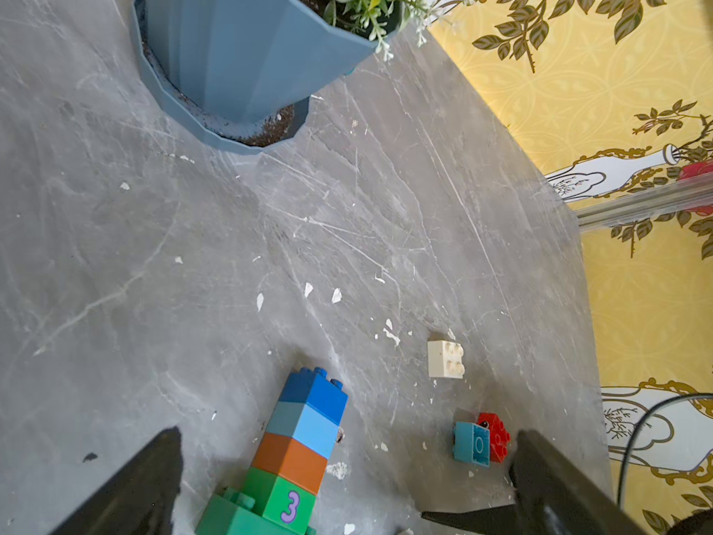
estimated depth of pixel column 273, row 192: 28.3 cm
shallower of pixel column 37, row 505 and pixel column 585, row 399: pixel column 37, row 505
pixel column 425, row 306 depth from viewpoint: 39.6 cm
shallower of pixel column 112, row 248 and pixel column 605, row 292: pixel column 112, row 248
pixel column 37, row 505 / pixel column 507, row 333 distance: 49.0 cm
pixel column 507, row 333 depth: 51.5 cm
